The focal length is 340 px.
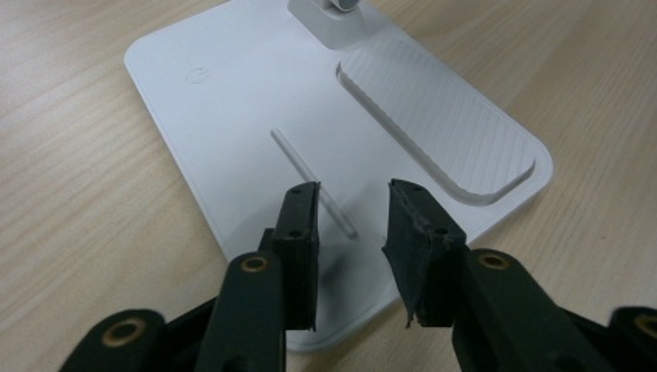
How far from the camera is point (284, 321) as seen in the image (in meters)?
0.056

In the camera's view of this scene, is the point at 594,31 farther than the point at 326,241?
Yes

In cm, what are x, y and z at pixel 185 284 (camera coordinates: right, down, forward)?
(-5.1, 3.5, 12.0)

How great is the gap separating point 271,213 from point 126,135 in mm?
87

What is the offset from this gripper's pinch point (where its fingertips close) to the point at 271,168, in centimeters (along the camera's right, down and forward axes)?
(-3.1, -1.4, 1.5)

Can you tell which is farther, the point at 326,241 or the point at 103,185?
the point at 103,185

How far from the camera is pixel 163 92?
0.149 meters

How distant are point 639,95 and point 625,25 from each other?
6.0 centimetres

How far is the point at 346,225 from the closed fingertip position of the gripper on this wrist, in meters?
0.007

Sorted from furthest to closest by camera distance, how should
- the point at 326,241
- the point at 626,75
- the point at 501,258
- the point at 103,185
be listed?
the point at 626,75
the point at 103,185
the point at 326,241
the point at 501,258

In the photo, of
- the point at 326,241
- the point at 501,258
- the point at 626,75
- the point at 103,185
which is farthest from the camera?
the point at 626,75

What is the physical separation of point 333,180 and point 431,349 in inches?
2.59

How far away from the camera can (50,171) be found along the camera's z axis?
0.144 m

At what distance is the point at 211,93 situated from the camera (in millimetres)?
148

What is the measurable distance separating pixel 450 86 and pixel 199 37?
0.401 ft

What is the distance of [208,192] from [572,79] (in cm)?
18.9

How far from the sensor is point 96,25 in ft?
0.639

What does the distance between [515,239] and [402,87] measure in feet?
0.249

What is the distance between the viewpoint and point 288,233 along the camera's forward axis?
0.235 ft

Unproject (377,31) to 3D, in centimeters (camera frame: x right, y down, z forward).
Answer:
(2.4, -7.5, 16.3)

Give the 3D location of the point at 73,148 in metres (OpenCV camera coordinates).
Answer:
(-0.114, -0.017, 0.150)

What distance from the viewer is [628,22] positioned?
7.85 inches

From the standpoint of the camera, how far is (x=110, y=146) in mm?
151

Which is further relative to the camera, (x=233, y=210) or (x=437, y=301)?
(x=233, y=210)

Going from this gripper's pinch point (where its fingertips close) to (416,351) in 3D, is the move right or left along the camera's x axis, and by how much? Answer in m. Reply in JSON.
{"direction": "right", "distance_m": 0.019}

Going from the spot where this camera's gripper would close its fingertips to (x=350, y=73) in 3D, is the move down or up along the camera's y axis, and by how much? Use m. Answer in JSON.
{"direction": "up", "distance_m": 0.057}

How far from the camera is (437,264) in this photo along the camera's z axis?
0.072 meters
